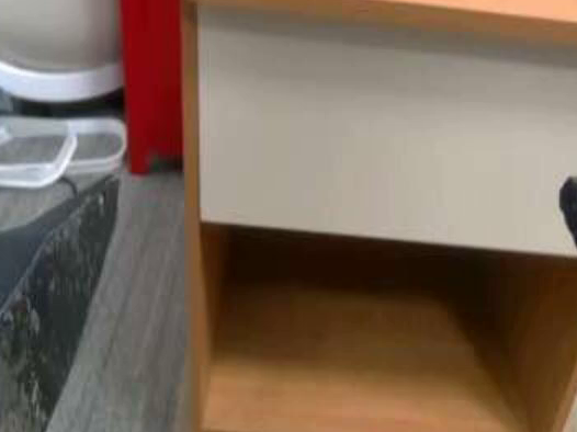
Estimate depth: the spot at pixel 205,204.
I'd say 457 millimeters.

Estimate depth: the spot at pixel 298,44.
I'd say 389 millimeters.

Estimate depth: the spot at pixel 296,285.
I'd say 739 millimeters.

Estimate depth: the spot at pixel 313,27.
I'd say 383 millimeters.

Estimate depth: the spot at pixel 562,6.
I'd say 381 millimeters.

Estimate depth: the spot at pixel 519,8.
I'd say 369 millimeters.

